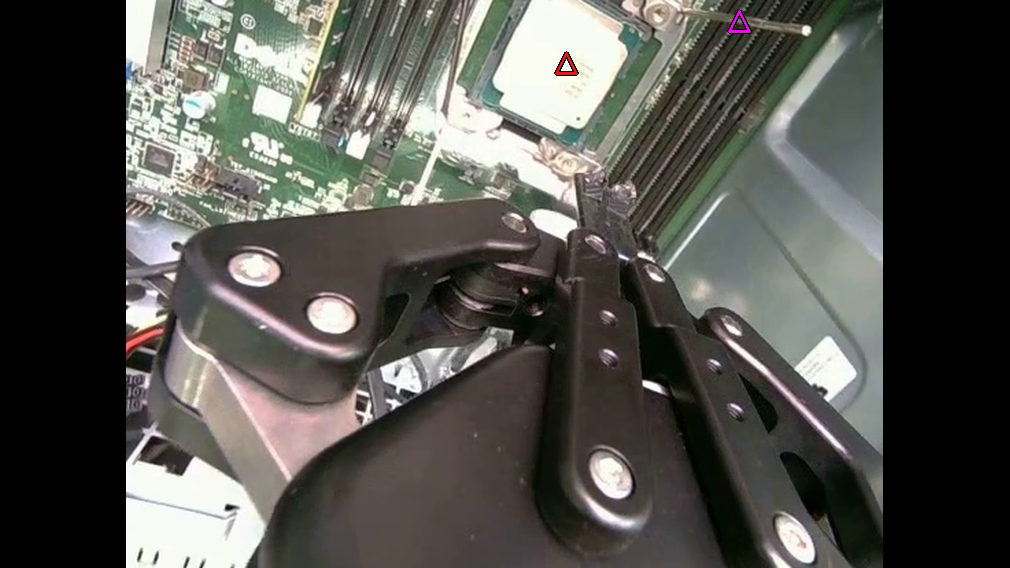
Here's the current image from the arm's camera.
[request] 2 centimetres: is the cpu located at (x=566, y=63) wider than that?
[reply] yes
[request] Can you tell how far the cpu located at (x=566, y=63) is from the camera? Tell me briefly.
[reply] Approximately 20.8 centimetres.
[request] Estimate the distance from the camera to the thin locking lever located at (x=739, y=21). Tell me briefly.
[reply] Maybe 16.8 centimetres.
